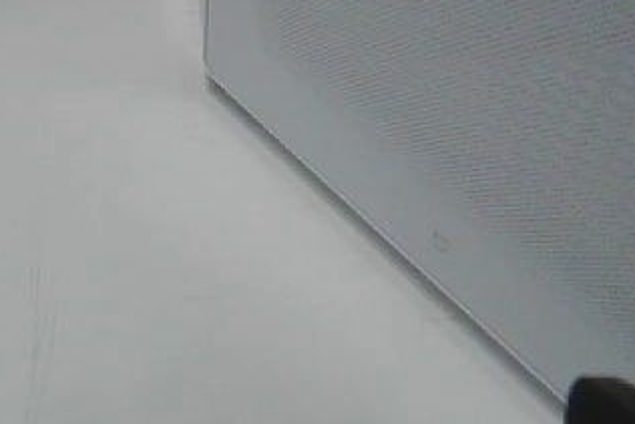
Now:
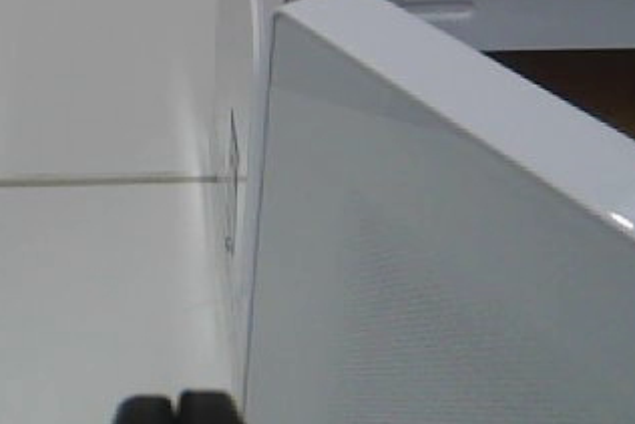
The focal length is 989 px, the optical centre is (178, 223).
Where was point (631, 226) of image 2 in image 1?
out of view
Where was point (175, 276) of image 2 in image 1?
out of view
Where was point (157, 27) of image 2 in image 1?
out of view
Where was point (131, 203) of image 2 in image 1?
out of view
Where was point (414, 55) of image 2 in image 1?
out of view
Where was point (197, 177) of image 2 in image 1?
out of view
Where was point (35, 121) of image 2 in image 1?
out of view
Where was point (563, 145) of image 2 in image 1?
out of view
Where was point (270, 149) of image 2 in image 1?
out of view
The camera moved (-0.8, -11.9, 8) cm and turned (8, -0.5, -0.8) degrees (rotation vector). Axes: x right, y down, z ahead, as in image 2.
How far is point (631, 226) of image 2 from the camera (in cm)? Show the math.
Match in image 1: out of view, so can't triangulate
Estimated depth ~ 23.4 cm
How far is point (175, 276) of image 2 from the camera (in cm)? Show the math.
Match in image 1: out of view, so can't triangulate
Estimated depth ~ 58.1 cm
